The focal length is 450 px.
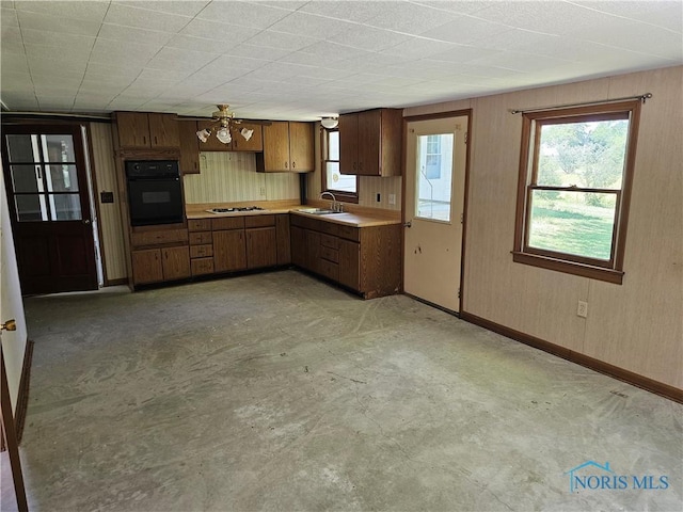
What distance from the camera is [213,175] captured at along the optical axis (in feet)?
21.3

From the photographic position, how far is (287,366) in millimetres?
3510

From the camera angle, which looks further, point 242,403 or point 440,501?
point 242,403

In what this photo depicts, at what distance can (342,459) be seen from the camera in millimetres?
2418

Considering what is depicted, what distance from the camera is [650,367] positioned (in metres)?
3.07

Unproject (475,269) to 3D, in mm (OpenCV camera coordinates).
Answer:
(1313, 131, 4371)

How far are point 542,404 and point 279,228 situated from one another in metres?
4.45

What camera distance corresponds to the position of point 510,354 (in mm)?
3697

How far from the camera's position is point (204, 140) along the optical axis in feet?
16.6

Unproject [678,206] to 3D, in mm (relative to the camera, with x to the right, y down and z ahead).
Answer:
(2138, -315, 2832)

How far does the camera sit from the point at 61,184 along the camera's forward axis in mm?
5438

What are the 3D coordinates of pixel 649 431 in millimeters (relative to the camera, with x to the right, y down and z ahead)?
(1816, 1036, 2631)

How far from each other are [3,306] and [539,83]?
4081mm

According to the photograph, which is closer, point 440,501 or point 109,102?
point 440,501

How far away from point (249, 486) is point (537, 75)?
3113 mm

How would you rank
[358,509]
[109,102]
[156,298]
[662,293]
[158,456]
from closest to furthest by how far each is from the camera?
[358,509]
[158,456]
[662,293]
[109,102]
[156,298]

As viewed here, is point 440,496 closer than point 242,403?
Yes

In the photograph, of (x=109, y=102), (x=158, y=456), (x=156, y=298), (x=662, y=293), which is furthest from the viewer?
(x=156, y=298)

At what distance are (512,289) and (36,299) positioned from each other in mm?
5369

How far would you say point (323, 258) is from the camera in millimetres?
5812

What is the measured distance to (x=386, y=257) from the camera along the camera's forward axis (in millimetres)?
5254

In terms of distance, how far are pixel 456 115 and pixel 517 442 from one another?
3.04 metres

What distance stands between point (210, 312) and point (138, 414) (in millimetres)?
2005
